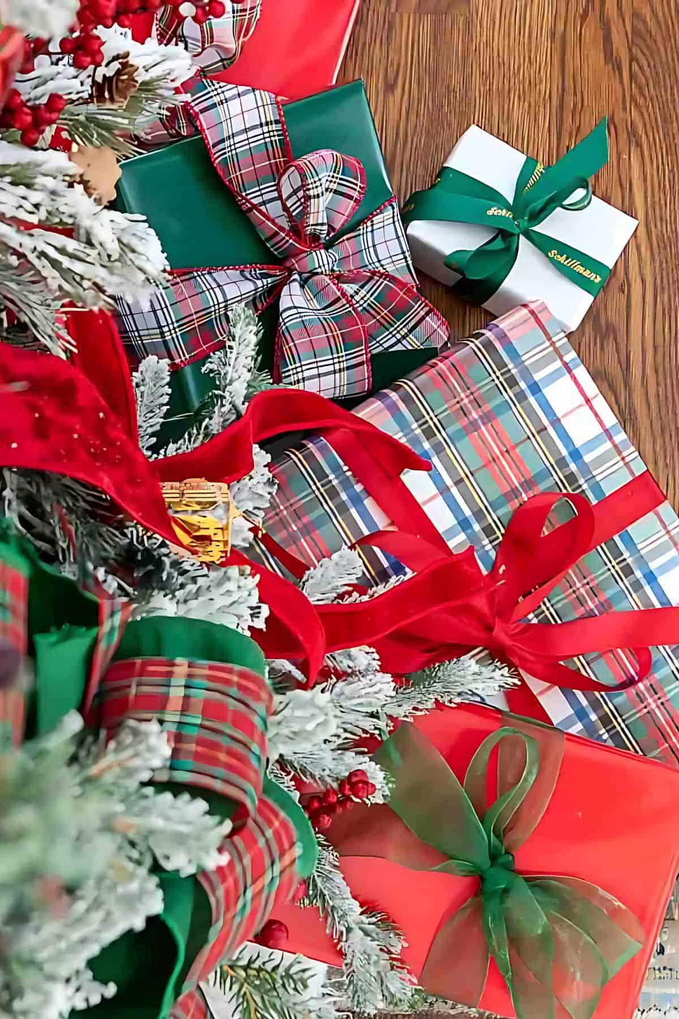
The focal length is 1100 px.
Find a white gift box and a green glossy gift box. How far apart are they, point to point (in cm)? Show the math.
White gift box: at (529, 261), depth ≈ 66.9 cm
Green glossy gift box: at (233, 236), depth ≈ 61.7 cm
Difference in the image plane ≈ 17.6 cm
Depth difference = 66.9 − 61.7 = 5.2 cm
Distance = √(difference in the image plane² + depth difference²) = √(17.6² + 5.2²) = 18.4 cm
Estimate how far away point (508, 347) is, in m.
0.613
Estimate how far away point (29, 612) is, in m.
0.340
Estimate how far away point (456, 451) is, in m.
0.602
